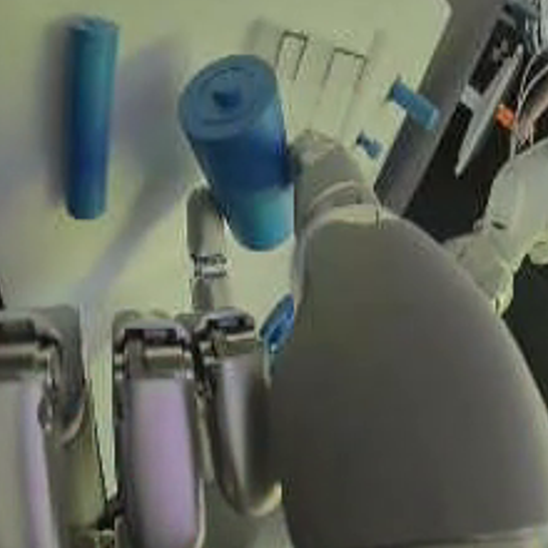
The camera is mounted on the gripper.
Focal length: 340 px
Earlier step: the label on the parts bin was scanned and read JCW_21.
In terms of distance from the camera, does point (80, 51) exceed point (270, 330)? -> No
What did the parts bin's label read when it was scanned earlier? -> The parts bin's label read JCW_21.
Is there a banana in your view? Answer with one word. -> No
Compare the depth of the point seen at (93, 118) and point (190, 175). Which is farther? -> Point (190, 175)
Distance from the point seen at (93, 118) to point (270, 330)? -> 283 mm
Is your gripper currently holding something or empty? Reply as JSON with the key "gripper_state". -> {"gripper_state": "holding"}
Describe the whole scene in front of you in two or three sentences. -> Grey robotic fingers grip a blue cylinder above a pale surface. Another blue cylinder and some smaller blue pieces lie on the surface nearby. On the right, past the edge of the surface, there is a dark area with some cables and part of another pale grey mechanical-looking object.
